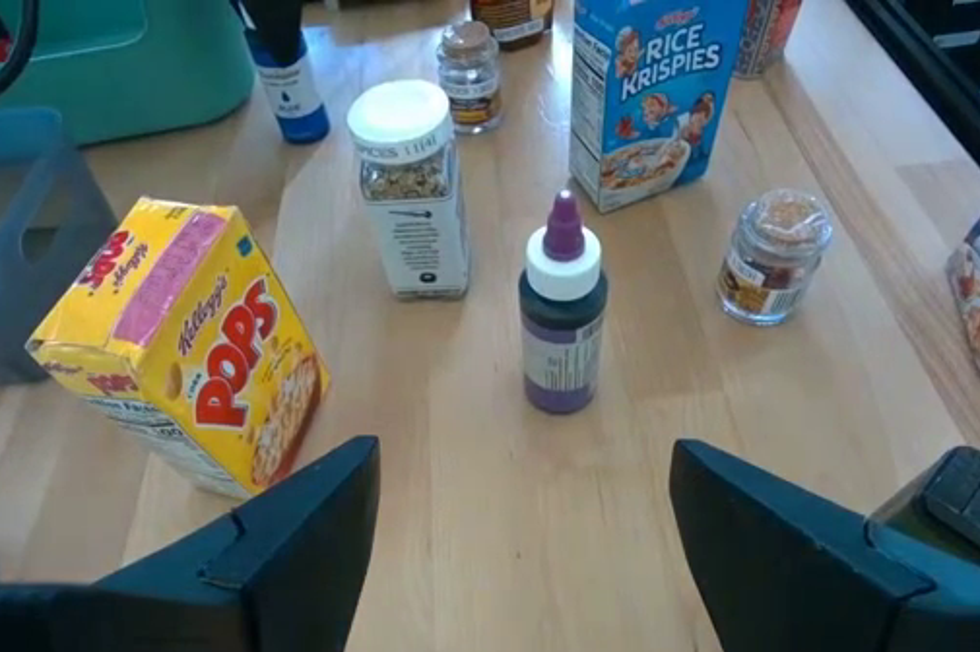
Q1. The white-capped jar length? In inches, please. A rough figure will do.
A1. Approximately 4 inches.

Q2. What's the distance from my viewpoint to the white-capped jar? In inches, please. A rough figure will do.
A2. The white-capped jar sits about 11 inches away.

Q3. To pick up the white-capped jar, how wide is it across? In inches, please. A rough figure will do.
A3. Roughly 2 inches.

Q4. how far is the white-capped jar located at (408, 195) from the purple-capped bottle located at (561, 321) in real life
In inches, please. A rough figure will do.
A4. Straight line: 4 inches.

